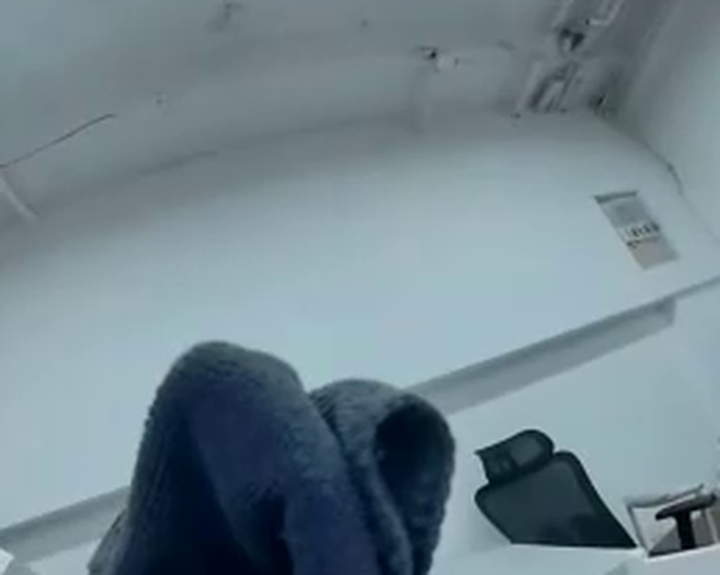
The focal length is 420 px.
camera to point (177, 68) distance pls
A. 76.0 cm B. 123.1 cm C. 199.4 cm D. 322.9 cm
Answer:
C.
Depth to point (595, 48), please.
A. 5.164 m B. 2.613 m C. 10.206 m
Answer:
B.
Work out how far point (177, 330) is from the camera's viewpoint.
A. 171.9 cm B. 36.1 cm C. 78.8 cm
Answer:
A.
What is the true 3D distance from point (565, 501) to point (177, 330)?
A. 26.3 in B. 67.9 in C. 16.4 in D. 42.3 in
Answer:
B.
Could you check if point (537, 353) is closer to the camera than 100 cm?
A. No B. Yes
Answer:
A.
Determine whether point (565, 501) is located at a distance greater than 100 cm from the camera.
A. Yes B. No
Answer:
A.
